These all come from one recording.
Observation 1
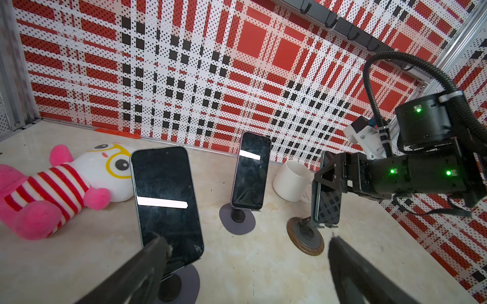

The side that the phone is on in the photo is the left.
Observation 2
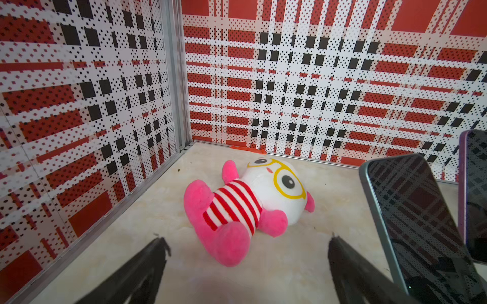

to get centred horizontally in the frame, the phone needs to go left.
